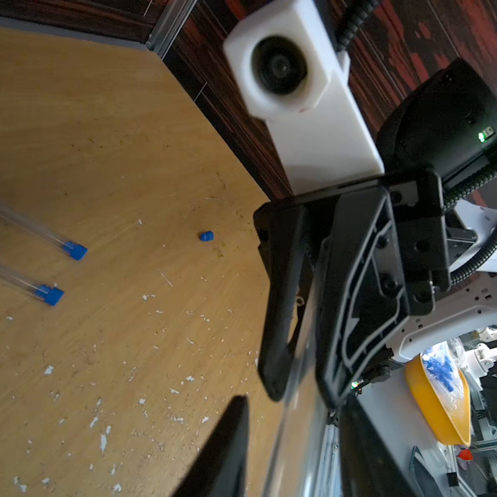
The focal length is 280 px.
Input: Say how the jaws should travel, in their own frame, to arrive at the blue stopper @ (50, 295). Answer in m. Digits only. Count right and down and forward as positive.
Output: [-0.24, 0.08, 0.17]
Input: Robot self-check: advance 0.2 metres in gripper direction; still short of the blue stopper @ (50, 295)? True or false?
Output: false
